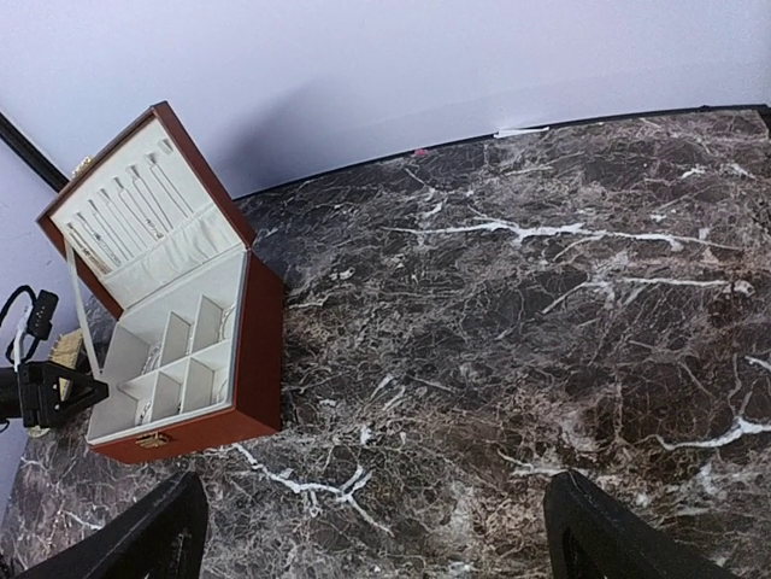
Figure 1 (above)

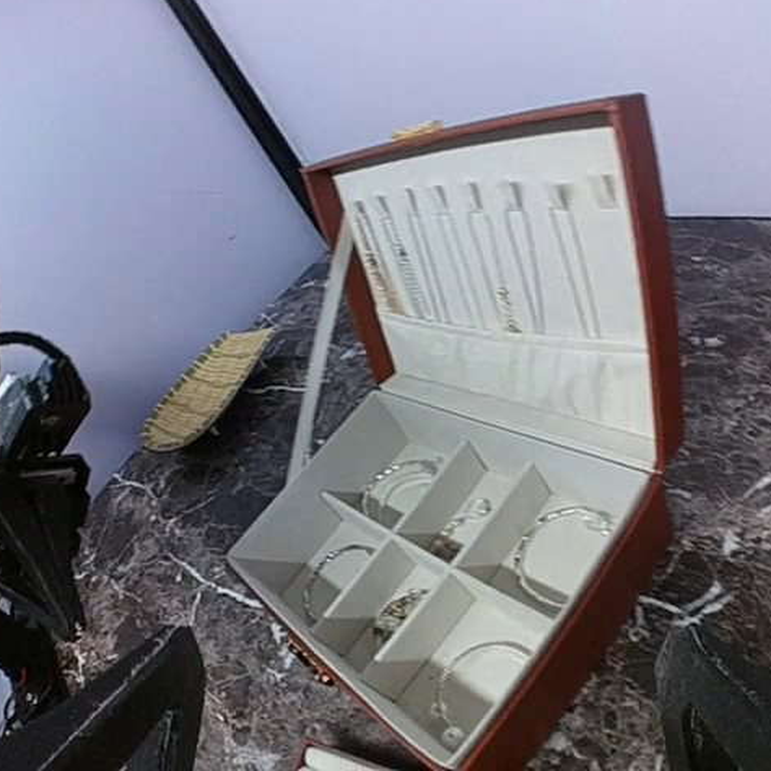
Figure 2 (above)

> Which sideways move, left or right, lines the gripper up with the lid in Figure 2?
right
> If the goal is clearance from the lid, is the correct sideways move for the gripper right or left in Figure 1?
right
